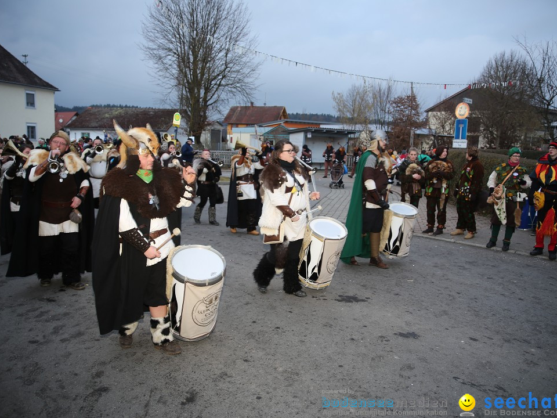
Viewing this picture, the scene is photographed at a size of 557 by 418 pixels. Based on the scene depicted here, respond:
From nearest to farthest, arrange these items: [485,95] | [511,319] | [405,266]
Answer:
[511,319] → [405,266] → [485,95]

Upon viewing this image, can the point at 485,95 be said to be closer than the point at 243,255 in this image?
No

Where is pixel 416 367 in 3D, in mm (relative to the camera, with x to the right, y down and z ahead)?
(1181, 1354, 3450)

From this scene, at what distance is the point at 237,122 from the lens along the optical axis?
59.4 metres

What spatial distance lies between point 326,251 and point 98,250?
2.58 meters

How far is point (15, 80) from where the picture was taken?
34192 millimetres

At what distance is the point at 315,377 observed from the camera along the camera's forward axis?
10.7 feet

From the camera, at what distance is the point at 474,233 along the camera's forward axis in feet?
28.0

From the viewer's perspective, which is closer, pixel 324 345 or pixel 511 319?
pixel 324 345

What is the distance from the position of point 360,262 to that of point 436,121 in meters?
30.4

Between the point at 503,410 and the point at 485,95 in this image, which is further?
the point at 485,95

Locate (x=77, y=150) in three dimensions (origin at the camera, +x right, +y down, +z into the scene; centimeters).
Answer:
(-283, -82, 570)

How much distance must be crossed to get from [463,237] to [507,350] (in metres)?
5.25

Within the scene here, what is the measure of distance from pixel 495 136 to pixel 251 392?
91.3 feet

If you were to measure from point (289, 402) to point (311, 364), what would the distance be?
56 centimetres

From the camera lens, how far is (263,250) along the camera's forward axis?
728cm

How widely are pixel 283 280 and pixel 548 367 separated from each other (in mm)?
2881

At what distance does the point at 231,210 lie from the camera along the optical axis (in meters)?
8.45

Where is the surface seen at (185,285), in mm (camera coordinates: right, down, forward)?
(-765, 631, 3341)

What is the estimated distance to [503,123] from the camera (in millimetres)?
24206

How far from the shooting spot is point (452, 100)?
112ft

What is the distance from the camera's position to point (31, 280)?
5.43 meters

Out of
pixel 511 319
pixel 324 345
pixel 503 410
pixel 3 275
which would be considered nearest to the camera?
pixel 503 410
